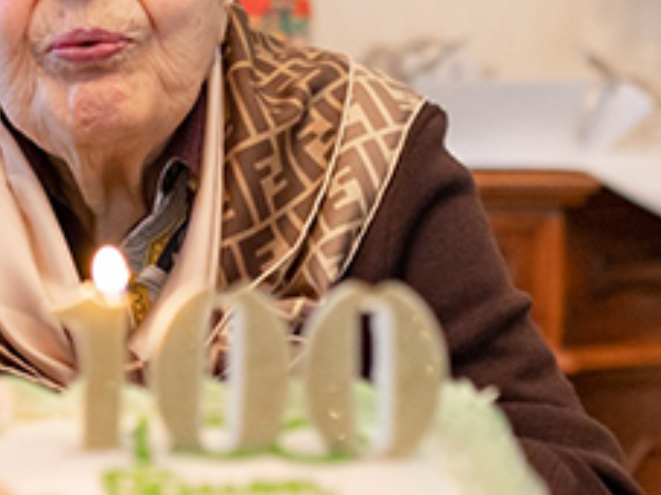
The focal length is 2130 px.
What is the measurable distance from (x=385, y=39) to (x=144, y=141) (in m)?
1.85

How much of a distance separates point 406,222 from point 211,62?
8.7 inches

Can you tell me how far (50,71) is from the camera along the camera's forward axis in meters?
1.82

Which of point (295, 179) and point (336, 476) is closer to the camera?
point (336, 476)

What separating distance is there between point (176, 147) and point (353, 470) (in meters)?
0.95

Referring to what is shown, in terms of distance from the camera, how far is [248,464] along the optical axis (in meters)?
0.97

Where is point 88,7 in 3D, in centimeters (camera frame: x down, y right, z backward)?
(-20, -20, -179)

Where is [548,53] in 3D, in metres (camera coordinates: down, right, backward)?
(-0.33, 0.37, -3.72)

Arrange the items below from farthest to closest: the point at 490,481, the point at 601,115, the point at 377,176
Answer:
the point at 601,115 > the point at 377,176 > the point at 490,481

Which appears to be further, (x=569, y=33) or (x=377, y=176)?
(x=569, y=33)

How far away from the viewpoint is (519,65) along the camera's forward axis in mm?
3707

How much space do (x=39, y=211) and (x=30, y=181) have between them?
0.09ft

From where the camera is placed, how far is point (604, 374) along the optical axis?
3078mm

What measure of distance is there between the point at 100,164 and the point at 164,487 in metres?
0.98

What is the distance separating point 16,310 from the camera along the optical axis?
1.77 meters

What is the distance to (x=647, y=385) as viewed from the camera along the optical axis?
10.2 feet

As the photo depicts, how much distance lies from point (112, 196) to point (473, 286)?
34 cm

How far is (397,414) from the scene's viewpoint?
993 millimetres

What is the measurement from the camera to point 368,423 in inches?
43.4

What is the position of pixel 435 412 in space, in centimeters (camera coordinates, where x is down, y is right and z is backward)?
(8, 5, -101)

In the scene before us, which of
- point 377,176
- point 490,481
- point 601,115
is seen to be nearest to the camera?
point 490,481

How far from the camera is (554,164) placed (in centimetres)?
299
